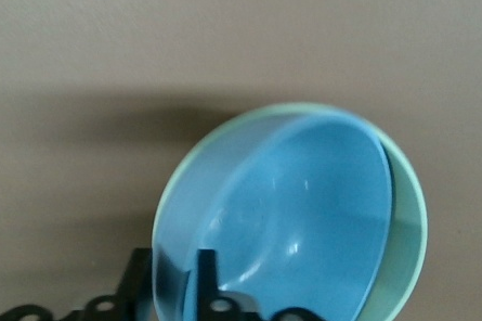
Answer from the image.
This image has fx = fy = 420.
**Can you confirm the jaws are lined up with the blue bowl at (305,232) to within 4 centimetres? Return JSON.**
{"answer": false}

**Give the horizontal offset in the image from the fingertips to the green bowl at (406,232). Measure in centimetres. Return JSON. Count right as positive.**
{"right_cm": 11.6}

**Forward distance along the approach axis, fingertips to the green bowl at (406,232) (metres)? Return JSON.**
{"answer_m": 0.050}

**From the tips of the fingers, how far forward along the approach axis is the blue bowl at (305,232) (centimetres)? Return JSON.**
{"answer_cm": 5.1}

